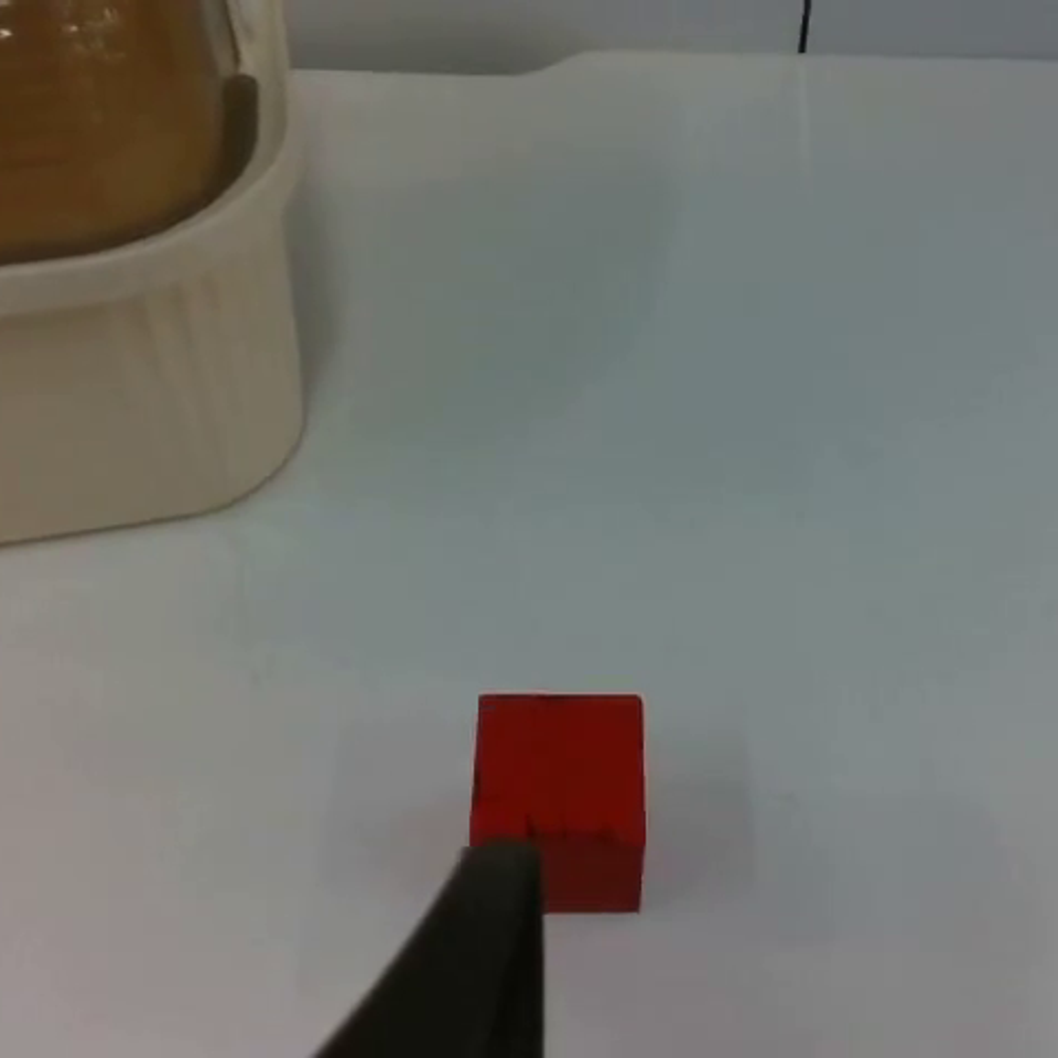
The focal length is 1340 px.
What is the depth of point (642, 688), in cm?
46.5
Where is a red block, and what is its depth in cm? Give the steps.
Location: (560, 759)
Endpoints: (557, 695), (557, 911)
Apparent span = 911 - 695 = 216 px
Actual span ≈ 6.6 cm
Depth = focal length · actual span / apparent span = 1340 · 6.6 / 216 = 40.9 cm
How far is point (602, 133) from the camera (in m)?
0.682
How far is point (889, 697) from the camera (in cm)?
46.3
